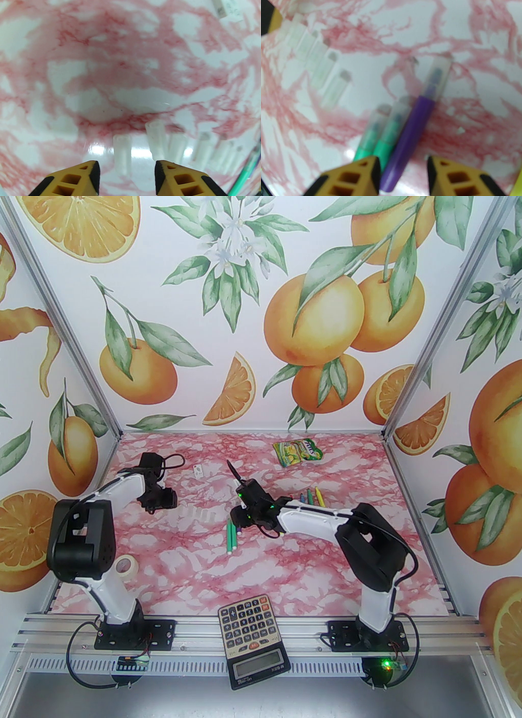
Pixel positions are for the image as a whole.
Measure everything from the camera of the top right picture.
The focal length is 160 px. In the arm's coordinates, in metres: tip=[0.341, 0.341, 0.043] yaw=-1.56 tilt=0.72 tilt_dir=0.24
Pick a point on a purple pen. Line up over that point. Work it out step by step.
Purple pen: at (413, 124)
Spot straight below the gripper: (415, 154)
Gap right in the image ≈ -0.001 m
Gap up in the image ≈ 0.027 m
Image right, in the arm's axes = (cos(yaw), sin(yaw)) = (cos(-1.56), sin(-1.56)) = (0.011, -1.000)
Image up, in the arm's axes = (-sin(yaw), cos(yaw)) = (1.000, 0.011)
Move = gap right × image right + gap up × image up = -0.001 × (0.011, -1.000) + 0.027 × (1.000, 0.011) = (0.027, 0.001) m
Target = tip + move = (0.341, 0.341) + (0.027, 0.001) = (0.368, 0.342) m
Distance to move = √(0.027² + 0.001²) = 0.027 m
Lined up already (within 0.02 m)? 0.027 ≥ 0.02, so no
